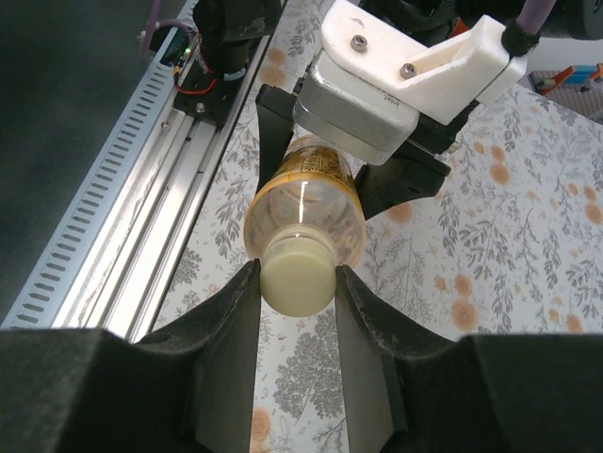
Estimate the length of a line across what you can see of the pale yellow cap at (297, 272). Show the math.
True span: about 3.7 cm
Edges: (295, 316), (301, 226)
Span in pixels = sqrt((301 - 295)^2 + (316 - 226)^2) = 90 px
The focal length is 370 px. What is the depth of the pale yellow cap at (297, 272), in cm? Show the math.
Depth = focal length * true span / span in pixels = 370 * 3.7 / 90 = 15.2 cm
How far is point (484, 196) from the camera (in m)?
0.593
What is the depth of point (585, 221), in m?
0.644
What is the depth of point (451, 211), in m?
0.563
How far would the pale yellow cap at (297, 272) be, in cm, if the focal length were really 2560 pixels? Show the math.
Depth = focal length * true span / span in pixels = 2560 * 3.7 / 90 = 105.2 cm
